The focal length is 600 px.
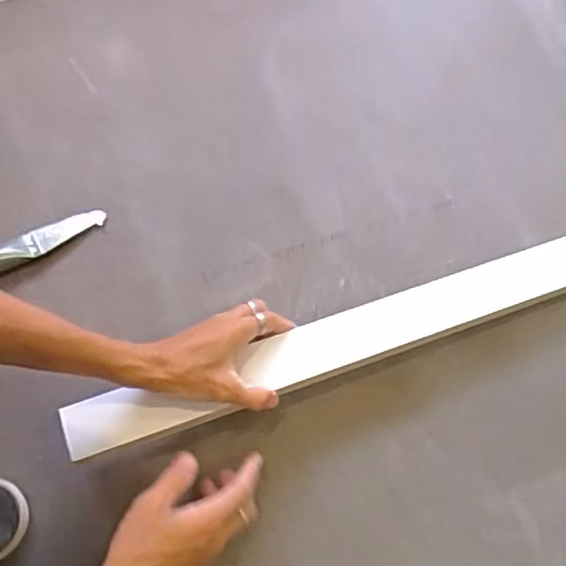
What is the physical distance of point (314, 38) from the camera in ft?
2.553

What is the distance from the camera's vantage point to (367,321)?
22.37 inches

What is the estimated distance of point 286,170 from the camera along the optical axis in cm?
70.5

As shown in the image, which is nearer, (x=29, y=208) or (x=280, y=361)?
(x=280, y=361)

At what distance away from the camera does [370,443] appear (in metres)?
0.559

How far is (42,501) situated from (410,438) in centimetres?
35.6

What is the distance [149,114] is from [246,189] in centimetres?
15.5

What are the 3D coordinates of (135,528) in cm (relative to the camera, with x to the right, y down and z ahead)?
(-11.1, 18.7, 44.1)

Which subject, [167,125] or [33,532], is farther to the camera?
[167,125]

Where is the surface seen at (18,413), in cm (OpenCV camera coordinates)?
(-25.7, 13.0, 59.8)

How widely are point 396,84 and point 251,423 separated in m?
0.447

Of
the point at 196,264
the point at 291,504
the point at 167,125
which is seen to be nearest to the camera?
the point at 291,504

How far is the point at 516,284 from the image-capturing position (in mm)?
586

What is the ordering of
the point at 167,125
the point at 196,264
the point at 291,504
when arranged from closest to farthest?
the point at 291,504, the point at 196,264, the point at 167,125

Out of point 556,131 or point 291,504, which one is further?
point 556,131

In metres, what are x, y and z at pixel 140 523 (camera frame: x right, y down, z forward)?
(-0.108, 0.184, 0.445)

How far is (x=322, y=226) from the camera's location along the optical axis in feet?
2.202

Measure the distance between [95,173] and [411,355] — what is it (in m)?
0.407

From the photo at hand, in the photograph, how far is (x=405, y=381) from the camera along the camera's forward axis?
1.925 feet

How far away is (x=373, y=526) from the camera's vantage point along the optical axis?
1.715ft

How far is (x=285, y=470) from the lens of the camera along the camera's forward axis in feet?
1.805

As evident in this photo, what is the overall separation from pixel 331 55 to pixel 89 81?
0.292 metres

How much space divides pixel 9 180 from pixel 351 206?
37.9 cm
